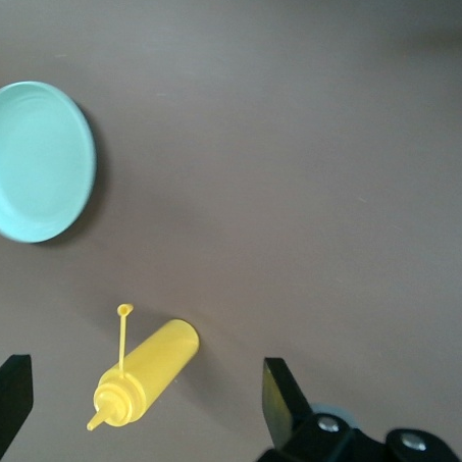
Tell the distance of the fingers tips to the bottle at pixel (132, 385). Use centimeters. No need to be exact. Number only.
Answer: 18
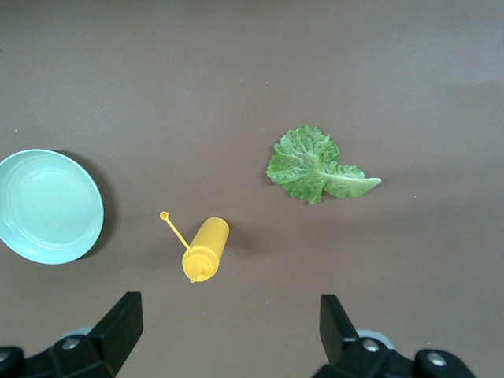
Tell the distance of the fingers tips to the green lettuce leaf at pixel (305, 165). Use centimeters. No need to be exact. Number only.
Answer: 35
